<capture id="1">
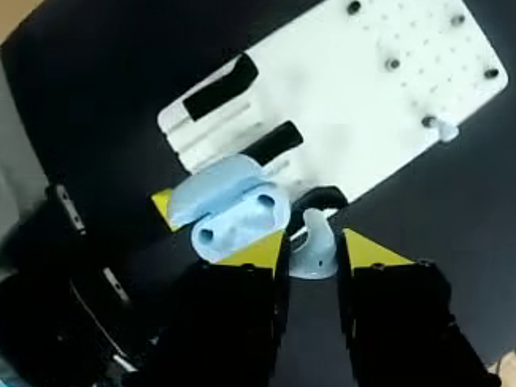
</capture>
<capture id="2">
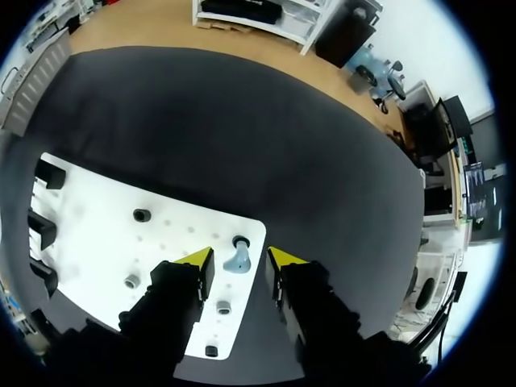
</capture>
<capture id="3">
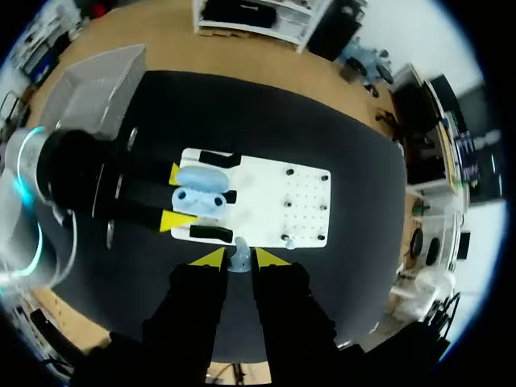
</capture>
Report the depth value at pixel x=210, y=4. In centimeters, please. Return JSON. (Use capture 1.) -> {"value_cm": 26.7}
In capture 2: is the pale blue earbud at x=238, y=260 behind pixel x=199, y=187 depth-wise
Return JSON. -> {"value": false}
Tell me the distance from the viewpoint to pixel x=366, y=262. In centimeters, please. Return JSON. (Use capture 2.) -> {"value_cm": 16.3}
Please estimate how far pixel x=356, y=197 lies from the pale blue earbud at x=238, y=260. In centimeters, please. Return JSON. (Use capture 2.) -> {"value_cm": 15.4}
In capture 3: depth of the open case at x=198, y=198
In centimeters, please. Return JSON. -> {"value_cm": 14.7}
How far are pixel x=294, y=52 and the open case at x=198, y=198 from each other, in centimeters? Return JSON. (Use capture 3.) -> {"value_cm": 196.3}
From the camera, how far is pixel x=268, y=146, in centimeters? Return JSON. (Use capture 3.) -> {"value_cm": 32.1}
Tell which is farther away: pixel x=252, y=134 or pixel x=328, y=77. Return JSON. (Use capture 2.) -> {"value": "pixel x=328, y=77"}
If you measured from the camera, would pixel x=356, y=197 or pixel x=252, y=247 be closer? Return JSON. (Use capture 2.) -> {"value": "pixel x=252, y=247"}
